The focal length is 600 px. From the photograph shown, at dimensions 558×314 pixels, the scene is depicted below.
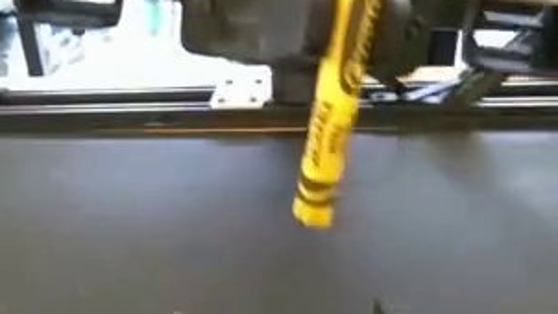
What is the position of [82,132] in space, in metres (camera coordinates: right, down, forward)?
(-0.187, -0.024, 0.555)

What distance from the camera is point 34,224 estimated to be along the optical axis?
0.408 m

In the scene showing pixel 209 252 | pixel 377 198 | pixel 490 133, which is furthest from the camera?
pixel 490 133

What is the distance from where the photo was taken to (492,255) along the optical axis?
374 mm

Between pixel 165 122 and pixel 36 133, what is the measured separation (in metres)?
0.126

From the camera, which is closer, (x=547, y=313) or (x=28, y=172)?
(x=547, y=313)

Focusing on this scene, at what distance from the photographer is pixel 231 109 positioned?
0.550m

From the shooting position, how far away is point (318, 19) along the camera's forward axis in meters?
0.117

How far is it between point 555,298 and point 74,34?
2.182 m

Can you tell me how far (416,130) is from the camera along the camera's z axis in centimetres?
53.9

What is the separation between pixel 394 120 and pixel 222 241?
226 millimetres

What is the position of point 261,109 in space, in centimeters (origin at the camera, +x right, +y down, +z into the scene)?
(-1.8, -4.1, 54.9)

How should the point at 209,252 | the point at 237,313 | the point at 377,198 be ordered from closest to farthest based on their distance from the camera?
the point at 237,313 → the point at 209,252 → the point at 377,198

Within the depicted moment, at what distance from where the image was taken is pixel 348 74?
0.117m

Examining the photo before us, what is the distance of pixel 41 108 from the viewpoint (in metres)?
0.580

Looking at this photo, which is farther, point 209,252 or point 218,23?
point 209,252

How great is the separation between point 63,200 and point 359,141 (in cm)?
24.9

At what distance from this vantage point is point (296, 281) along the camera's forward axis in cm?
35.1

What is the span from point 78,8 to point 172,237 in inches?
8.95

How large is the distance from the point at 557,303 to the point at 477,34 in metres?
0.191

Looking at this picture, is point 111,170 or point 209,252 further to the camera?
point 111,170

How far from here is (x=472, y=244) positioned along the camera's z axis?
384mm

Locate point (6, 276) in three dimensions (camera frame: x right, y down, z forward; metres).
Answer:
(-0.171, 0.074, 0.354)
